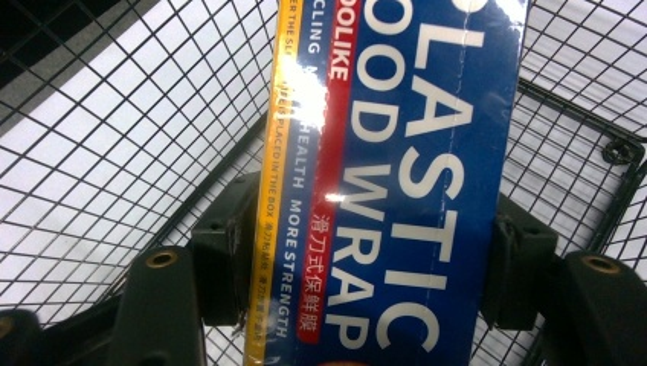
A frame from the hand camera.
(1) camera to point x=196, y=195 distance pls
Answer in centimeters.
Solution: 21.0 centimetres.
(2) I need to know which of point x=405, y=227 and point x=537, y=192 is farther from the camera.
Solution: Point x=537, y=192.
(3) depth from camera for point x=16, y=267
Answer in centimeters.
Solution: 20.2 centimetres.
(4) What's the 3D distance point x=537, y=192 to point x=638, y=154? Answer in centimeters.
Solution: 6.2 centimetres.
(5) Can you tell how far point x=446, y=231 is from the camera? Answer in centimeters.
Solution: 6.4 centimetres.
(6) What's the distance from my viewpoint to point x=638, y=154? Answer in centimeters.
Solution: 19.2 centimetres.
(7) Compute the depth of point x=554, y=205 in camera coordinates. Answer in centimeters.
Solution: 19.0 centimetres.
(8) Point x=196, y=195 is how far from point x=446, y=231? Answer in centimeters.
Solution: 17.9 centimetres.
